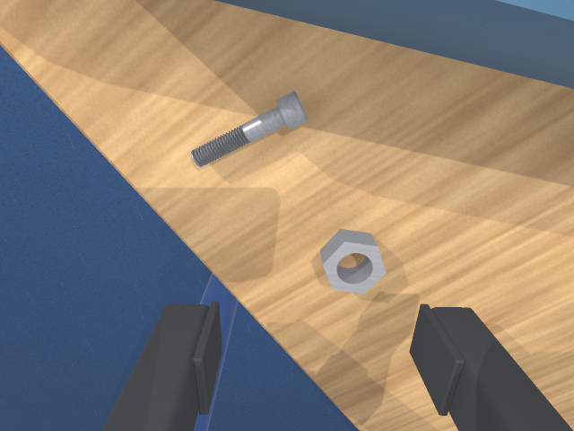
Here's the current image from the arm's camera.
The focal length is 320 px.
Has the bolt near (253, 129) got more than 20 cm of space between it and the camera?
no
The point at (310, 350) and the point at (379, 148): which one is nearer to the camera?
Of the point at (310, 350) and the point at (379, 148), nearest the camera position is the point at (379, 148).
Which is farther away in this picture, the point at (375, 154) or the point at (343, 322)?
Between the point at (375, 154) and the point at (343, 322), the more distant from the lens is the point at (343, 322).
